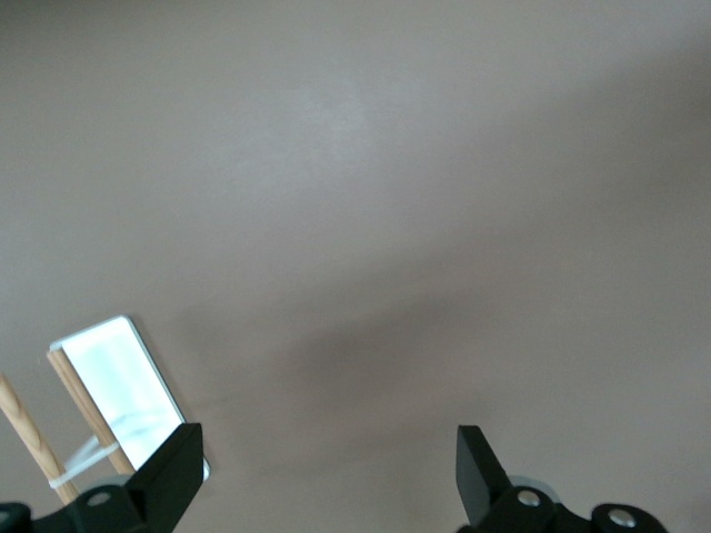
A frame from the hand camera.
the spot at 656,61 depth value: 19.2 inches
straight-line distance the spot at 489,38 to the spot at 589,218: 9.5 inches
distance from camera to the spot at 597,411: 22.6 inches
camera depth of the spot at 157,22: 18.3 inches
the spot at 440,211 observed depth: 20.3 inches
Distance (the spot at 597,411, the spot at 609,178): 12.1 inches
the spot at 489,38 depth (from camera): 18.8 inches
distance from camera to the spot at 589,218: 20.5 inches
